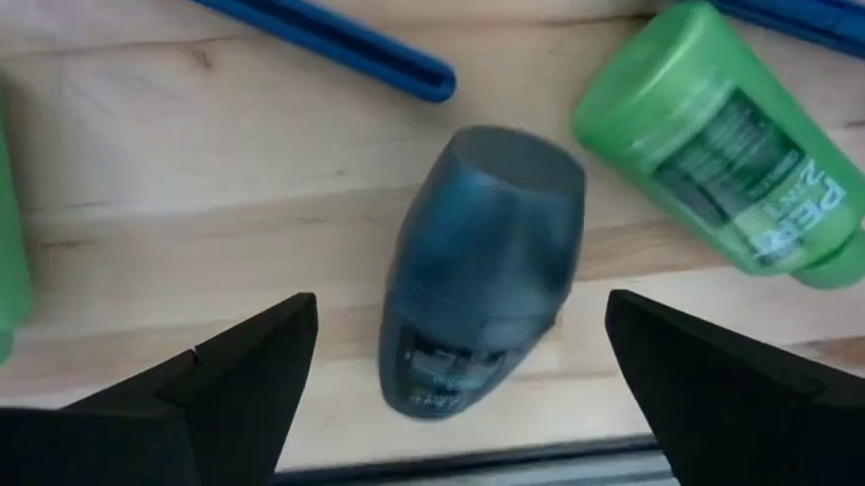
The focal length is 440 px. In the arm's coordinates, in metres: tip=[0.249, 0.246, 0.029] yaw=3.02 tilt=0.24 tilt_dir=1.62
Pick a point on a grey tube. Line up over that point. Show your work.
Grey tube: pixel (476, 270)
Spot straight below the gripper: (471, 316)
Offset right in the picture ~ 0.000 m
Offset up in the picture ~ 0.017 m
Picture right, in the arm's axes = (cos(yaw), sin(yaw)) = (cos(3.02), sin(3.02)) = (-0.993, 0.121)
Picture up, in the arm's axes = (-sin(yaw), cos(yaw)) = (-0.121, -0.993)
Move = offset right * picture right + offset up * picture up = 0.000 * (-0.993, 0.121) + 0.017 * (-0.121, -0.993) = (-0.002, -0.017) m
Goal = tip + move = (0.249, 0.246) + (-0.002, -0.017) = (0.247, 0.229) m
Length of the move = sqrt((-0.002)**2 + (-0.017)**2) = 0.017 m
Lined up before moving (within 0.02 m)? 0.017 < 0.02, so yes
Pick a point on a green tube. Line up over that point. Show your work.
Green tube: pixel (717, 135)
Spot straight below the gripper: (471, 316)
Offset right in the picture ~ 0.054 m
Offset up in the picture ~ 0.041 m
Picture right, in the arm's axes = (cos(yaw), sin(yaw)) = (cos(3.02), sin(3.02)) = (-0.993, 0.121)
Picture up, in the arm's axes = (-sin(yaw), cos(yaw)) = (-0.121, -0.993)
Move = offset right * picture right + offset up * picture up = 0.054 * (-0.993, 0.121) + 0.041 * (-0.121, -0.993) = (-0.059, -0.034) m
Goal = tip + move = (0.249, 0.246) + (-0.059, -0.034) = (0.190, 0.212) m
Length of the move = sqrt((-0.059)**2 + (-0.034)**2) = 0.068 m
Lined up before moving (within 0.02 m)? 0.068 >= 0.02, so no
